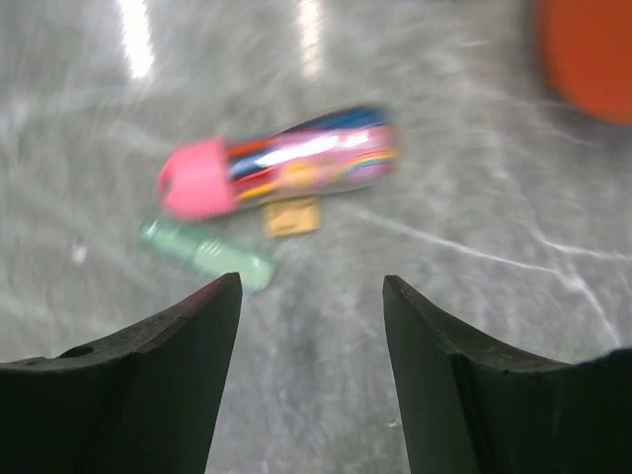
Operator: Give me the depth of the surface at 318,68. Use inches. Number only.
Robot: 9.3
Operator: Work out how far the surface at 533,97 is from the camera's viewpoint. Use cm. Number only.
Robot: 26.3
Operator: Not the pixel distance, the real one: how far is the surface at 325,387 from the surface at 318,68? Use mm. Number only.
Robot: 226
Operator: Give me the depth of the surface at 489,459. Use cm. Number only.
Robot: 6.0
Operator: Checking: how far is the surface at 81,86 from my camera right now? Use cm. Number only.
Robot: 22.0
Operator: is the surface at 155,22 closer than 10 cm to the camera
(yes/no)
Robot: No
